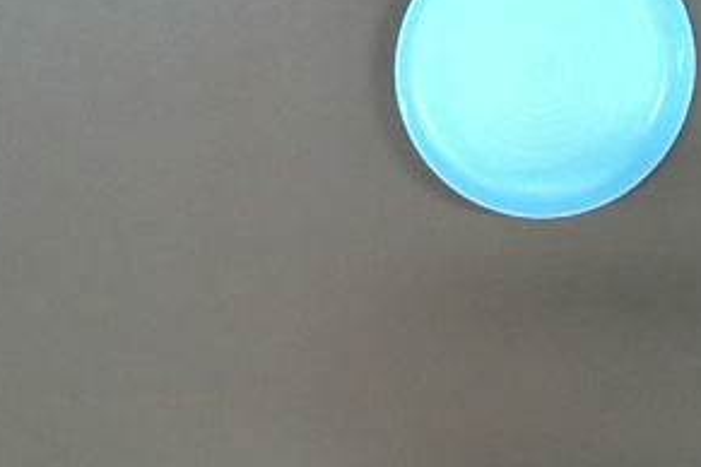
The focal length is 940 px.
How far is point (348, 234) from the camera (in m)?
0.607
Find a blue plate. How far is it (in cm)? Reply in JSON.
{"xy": [545, 63], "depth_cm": 58.6}
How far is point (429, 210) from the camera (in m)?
0.605
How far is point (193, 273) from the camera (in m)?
0.610
